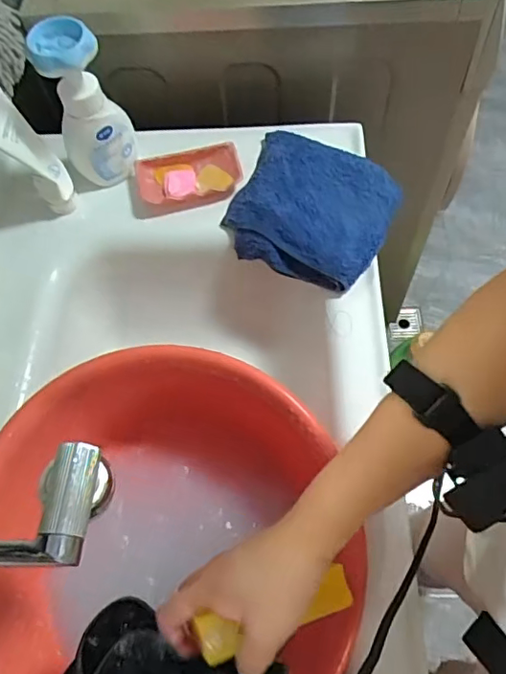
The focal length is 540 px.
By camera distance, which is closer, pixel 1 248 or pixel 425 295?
pixel 1 248

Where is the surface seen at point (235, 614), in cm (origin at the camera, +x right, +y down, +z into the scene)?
(-1.1, 17.3, 33.7)

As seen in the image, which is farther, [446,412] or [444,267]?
[444,267]

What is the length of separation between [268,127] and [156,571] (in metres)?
0.557

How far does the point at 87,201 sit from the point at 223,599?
518mm

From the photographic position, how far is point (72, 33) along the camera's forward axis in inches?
21.59

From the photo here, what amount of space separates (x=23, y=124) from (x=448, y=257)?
1329mm

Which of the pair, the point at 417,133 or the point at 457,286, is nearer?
the point at 417,133

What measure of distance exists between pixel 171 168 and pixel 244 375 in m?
0.326

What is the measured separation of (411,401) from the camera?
1.146 ft

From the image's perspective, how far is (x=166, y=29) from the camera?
2.184 ft

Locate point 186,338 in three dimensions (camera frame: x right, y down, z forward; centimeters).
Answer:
(-8.9, 0.2, 72.4)

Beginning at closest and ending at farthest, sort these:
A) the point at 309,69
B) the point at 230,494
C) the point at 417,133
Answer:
the point at 230,494 → the point at 309,69 → the point at 417,133

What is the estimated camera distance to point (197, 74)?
0.727 meters

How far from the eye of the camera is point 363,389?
58.9 cm

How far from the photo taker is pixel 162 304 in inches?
27.68

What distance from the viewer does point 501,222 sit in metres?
1.645

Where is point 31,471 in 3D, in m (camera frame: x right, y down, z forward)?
(-0.201, 0.122, 0.490)

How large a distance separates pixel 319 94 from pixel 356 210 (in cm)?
24.1

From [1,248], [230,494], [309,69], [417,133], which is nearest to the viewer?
[230,494]

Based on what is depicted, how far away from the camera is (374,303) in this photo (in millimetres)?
609

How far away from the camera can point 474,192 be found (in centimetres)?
172.3

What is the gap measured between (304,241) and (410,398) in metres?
0.315
